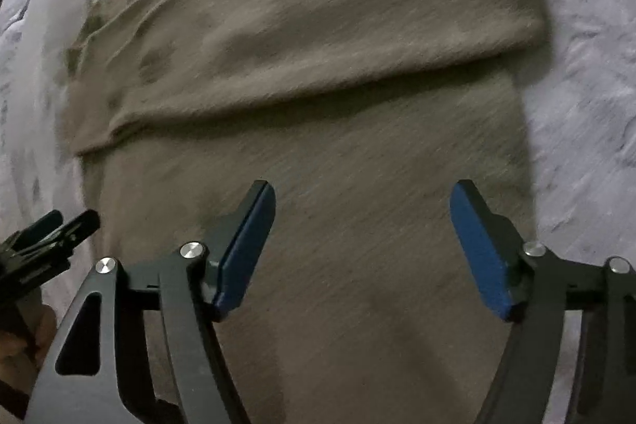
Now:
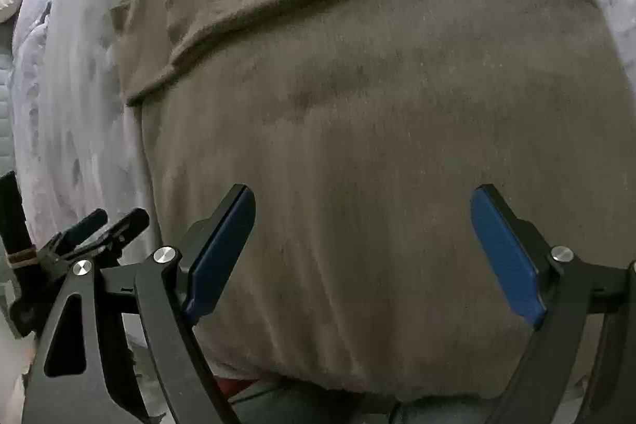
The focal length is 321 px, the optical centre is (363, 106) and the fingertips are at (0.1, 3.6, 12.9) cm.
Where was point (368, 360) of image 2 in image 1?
out of view
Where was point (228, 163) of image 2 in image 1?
[152, 250]
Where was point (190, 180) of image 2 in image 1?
[123, 249]
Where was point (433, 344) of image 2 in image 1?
out of view
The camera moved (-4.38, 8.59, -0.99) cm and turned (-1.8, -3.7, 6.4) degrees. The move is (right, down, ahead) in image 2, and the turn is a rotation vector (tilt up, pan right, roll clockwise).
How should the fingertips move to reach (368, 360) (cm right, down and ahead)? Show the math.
Match in image 1: out of view, so can't triangulate
Estimated depth ≈ 16.6 cm
Right of the camera ≈ 0.3 cm
Down from the camera ≈ 17.1 cm
Offset = (right, down, depth) − fingertips = (0.3, 17.1, 16.6) − (0.1, 3.6, 12.9) = (0.2, 13.5, 3.7) cm
Would the fingertips close on that exact spot? no
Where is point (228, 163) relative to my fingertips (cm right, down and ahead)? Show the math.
Match in image 1: (152, 250)
Lens distortion: too large to triangulate
Estimated depth ≈ 22.9 cm
Right of the camera ≈ -10.4 cm
Down from the camera ≈ 4.4 cm
Offset = (right, down, depth) − fingertips = (-10.4, 4.4, 22.9) − (0.1, 3.6, 12.9) = (-10.5, 0.8, 10.0) cm
Would the fingertips close on that exact spot? no
